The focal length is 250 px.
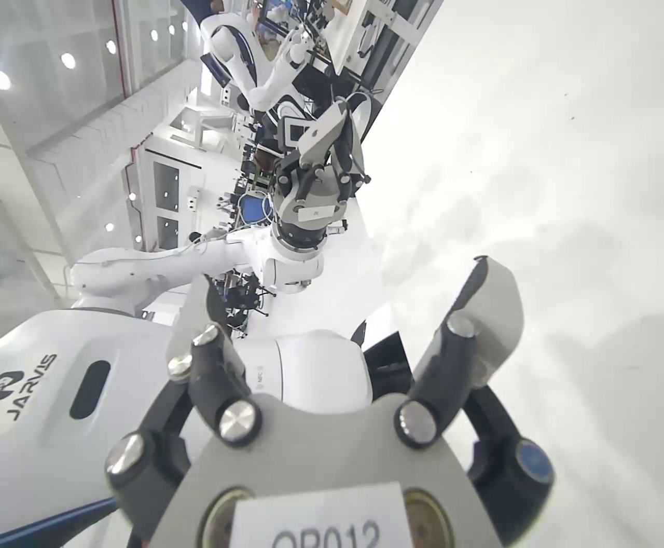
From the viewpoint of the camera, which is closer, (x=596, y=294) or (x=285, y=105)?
(x=596, y=294)

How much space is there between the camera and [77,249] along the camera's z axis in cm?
382.0

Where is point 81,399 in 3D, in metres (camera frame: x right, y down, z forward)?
(-0.322, 0.174, 0.286)

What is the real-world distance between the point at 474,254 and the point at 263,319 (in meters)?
4.363

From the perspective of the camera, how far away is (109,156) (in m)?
3.871

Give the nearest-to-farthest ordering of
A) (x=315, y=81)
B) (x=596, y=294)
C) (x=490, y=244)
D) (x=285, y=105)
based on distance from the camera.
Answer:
(x=596, y=294), (x=490, y=244), (x=285, y=105), (x=315, y=81)

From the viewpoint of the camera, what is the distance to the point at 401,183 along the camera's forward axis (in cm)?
39.8

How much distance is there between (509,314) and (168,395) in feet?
0.383

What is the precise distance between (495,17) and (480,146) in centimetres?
17.8

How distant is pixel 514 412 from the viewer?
7.62 inches

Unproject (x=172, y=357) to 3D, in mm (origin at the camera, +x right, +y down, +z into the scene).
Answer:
(-58, 34, 82)

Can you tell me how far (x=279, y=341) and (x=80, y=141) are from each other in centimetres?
504.9

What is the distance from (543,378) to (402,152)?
36.9 cm

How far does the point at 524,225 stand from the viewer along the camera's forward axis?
0.220 m

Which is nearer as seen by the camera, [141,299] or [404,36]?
[141,299]

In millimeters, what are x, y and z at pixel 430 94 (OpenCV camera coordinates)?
(153, -272, 380)

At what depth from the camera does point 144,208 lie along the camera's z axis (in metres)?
4.966

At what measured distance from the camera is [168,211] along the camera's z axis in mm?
5136

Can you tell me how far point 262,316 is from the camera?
4.261 metres

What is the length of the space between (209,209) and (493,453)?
613.9 centimetres

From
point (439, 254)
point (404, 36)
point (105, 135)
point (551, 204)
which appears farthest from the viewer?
point (105, 135)

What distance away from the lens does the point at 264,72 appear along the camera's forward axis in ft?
4.404

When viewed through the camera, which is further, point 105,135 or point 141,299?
point 105,135
